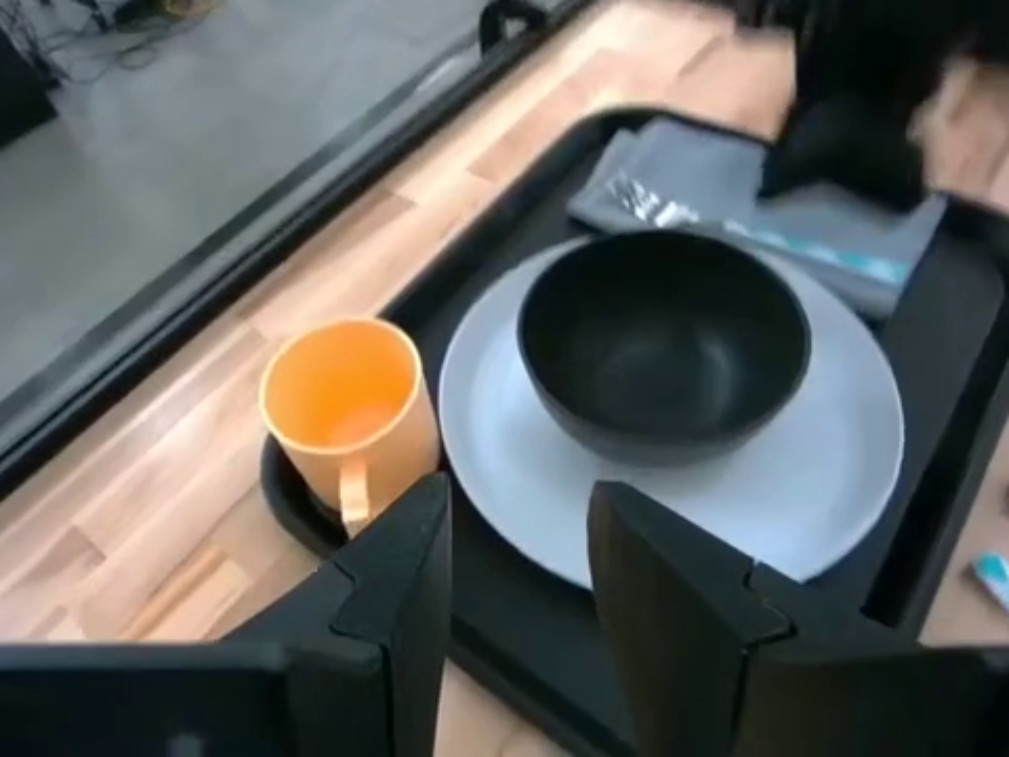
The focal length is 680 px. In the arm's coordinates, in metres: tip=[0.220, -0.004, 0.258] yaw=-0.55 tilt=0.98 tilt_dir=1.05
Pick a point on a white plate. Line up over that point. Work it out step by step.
White plate: at (791, 495)
Going straight down, the gripper lands at: (508, 755)
Offset right in the picture ≈ 0.160 m
Offset up in the picture ≈ 0.122 m
Picture right, in the arm's axes = (cos(yaw), sin(yaw)) = (cos(-0.55), sin(-0.55)) = (0.853, -0.523)
Picture up, in the arm's axes = (-sin(yaw), cos(yaw)) = (0.523, 0.853)
Move = offset right × picture right + offset up × picture up = 0.160 × (0.853, -0.523) + 0.122 × (0.523, 0.853) = (0.200, 0.020) m
Goal = tip + move = (0.220, -0.004) + (0.200, 0.020) = (0.420, 0.016) m
Distance to move = √(0.200² + 0.020²) = 0.201 m
Lined up already (within 0.02 m)? 0.201 ≥ 0.02, so no
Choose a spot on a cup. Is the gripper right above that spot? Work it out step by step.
Cup: at (347, 406)
Going straight down, the gripper lands at: (508, 755)
Offset right in the picture ≈ -0.089 m
Offset up in the picture ≈ 0.181 m
Picture right, in the arm's axes = (cos(yaw), sin(yaw)) = (cos(-0.55), sin(-0.55)) = (0.853, -0.523)
Picture up, in the arm's axes = (-sin(yaw), cos(yaw)) = (0.523, 0.853)
Move = offset right × picture right + offset up × picture up = -0.089 × (0.853, -0.523) + 0.181 × (0.523, 0.853) = (0.019, 0.201) m
Goal = tip + move = (0.220, -0.004) + (0.019, 0.201) = (0.239, 0.197) m
Distance to move = √(0.019² + 0.201²) = 0.202 m
Lined up (within 0.02 m)? 0.202 ≥ 0.02, so no
